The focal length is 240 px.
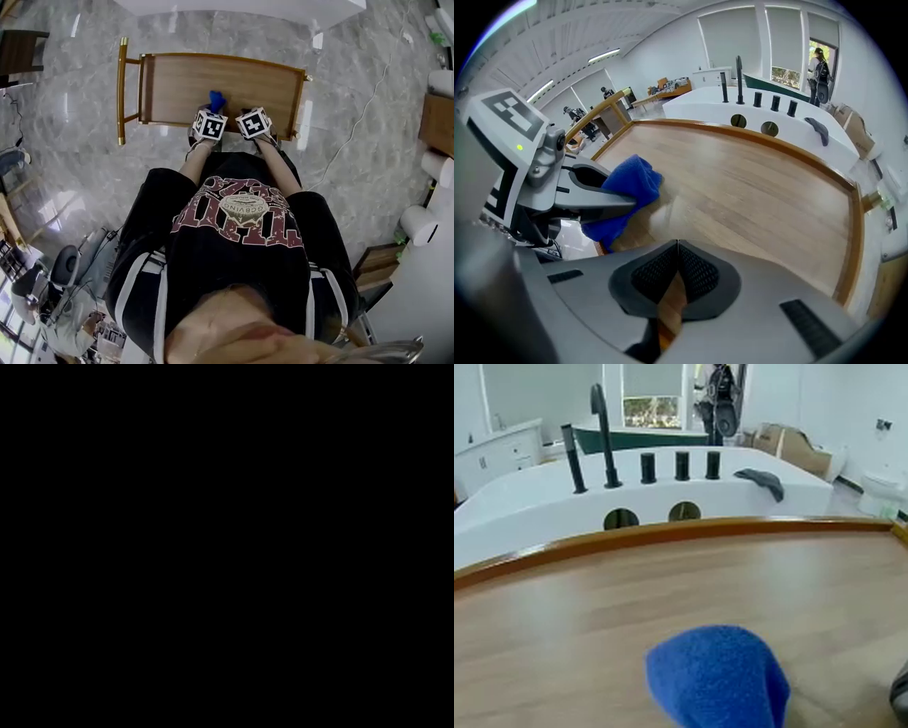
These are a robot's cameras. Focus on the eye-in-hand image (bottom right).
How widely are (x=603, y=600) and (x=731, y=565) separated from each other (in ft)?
0.346

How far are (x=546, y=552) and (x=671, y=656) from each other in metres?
0.170

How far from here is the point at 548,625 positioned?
0.162m

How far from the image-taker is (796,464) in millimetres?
2745

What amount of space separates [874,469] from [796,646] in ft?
12.966

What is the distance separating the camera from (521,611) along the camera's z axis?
0.176 m

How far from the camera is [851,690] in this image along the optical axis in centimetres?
10.1

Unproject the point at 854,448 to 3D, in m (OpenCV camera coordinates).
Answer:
(2.474, -1.689, 3.182)

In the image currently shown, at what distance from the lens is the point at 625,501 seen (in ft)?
2.522

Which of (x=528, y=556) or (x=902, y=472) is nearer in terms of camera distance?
(x=528, y=556)

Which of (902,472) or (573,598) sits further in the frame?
(902,472)

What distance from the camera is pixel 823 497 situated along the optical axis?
34.99 inches

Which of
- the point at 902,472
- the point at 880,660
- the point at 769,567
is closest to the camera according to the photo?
the point at 880,660

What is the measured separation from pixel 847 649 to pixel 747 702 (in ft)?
0.343

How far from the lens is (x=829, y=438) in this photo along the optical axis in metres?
3.692

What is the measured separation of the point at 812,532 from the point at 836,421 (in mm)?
4559

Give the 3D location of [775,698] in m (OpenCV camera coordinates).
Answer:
(0.041, 0.068, 0.087)

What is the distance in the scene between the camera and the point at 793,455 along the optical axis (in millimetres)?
2680

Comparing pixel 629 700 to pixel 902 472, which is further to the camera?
pixel 902 472

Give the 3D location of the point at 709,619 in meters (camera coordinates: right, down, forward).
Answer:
(0.018, 0.049, 0.156)

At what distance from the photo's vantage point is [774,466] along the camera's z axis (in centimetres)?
107.1

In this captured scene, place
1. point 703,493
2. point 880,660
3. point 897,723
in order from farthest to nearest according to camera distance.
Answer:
point 703,493 > point 880,660 > point 897,723

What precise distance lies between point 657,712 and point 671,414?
414.4 cm
